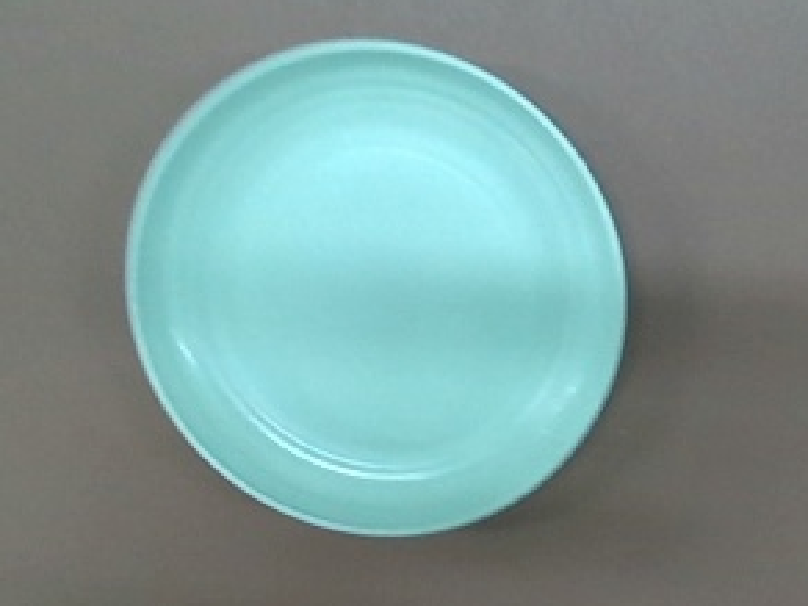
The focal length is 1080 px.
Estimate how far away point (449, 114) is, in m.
0.417
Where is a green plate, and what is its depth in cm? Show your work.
Location: (380, 286)
Opposite edges: (128, 287), (623, 287)
Size in pixels = 623 - 128 = 495 px
True size ≈ 19.7 cm
Depth = focal length × true size / size in pixels = 1080 × 19.7 / 495 = 43.0 cm
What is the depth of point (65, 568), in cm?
49.5
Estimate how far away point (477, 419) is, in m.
0.453
